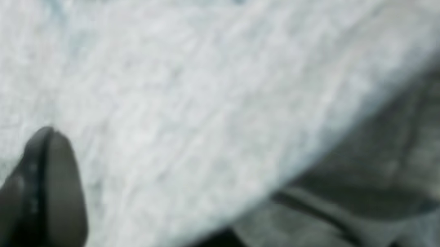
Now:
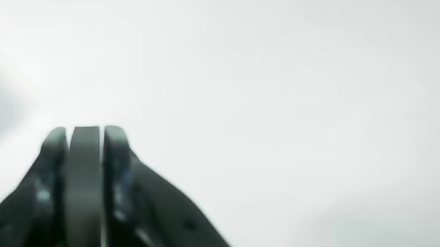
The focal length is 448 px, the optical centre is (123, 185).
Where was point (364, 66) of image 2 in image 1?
out of view
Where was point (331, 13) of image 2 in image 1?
out of view
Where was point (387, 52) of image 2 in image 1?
out of view
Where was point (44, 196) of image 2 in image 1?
on the gripper
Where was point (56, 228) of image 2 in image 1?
on the gripper
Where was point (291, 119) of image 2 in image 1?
out of view
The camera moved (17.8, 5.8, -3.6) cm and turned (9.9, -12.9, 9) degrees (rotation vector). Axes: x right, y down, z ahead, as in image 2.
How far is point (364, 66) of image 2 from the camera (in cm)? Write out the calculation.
In image 1: out of view, so can't triangulate
Depth by eye ≈ 14.0 cm
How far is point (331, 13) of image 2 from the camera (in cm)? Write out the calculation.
In image 1: out of view, so can't triangulate
Depth by eye ≈ 14.4 cm
